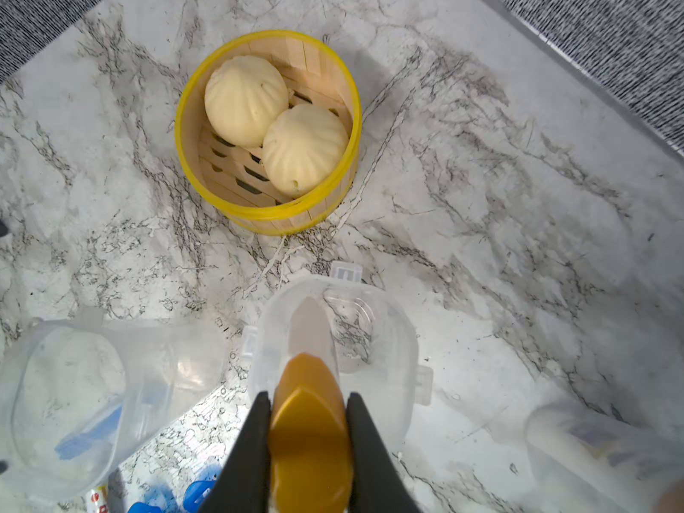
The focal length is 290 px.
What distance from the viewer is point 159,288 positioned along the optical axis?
276 millimetres

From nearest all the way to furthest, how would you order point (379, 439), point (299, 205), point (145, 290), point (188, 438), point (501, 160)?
point (379, 439), point (299, 205), point (188, 438), point (145, 290), point (501, 160)

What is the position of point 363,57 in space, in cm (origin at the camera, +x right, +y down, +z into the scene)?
(2.2, -20.7, 31.8)

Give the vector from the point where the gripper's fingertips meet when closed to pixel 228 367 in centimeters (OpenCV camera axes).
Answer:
(-9.9, 5.1, 17.0)

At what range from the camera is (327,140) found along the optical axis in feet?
0.758

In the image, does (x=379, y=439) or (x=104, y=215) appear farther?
(x=104, y=215)

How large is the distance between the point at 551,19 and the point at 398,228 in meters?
0.266

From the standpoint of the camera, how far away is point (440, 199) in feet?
0.961

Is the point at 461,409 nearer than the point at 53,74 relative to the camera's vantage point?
Yes

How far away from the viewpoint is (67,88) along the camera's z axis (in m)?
0.313

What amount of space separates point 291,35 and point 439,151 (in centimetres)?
17.4

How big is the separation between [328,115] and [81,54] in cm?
35.4

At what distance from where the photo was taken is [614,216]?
29.0cm

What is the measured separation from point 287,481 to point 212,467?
9.43 inches

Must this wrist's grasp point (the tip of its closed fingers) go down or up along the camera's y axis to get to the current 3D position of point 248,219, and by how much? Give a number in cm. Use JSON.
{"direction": "up", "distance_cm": 7.7}

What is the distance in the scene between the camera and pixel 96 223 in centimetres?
28.7

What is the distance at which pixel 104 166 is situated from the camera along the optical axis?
0.974ft

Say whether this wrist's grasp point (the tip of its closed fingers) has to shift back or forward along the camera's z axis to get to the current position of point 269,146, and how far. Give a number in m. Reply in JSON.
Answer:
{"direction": "forward", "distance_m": 0.140}

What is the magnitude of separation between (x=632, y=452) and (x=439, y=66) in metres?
0.326

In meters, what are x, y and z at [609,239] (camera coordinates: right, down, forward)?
(0.238, -0.015, 0.288)

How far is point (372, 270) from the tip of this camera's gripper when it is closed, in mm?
193

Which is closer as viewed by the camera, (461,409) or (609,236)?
(461,409)

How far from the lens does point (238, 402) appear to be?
0.855ft

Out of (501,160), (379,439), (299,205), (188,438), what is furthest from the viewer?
(501,160)

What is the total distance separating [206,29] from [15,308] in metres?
0.366

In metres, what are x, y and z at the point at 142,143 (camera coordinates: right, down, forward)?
(-0.230, -0.121, 0.302)

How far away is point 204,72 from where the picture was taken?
0.241 meters
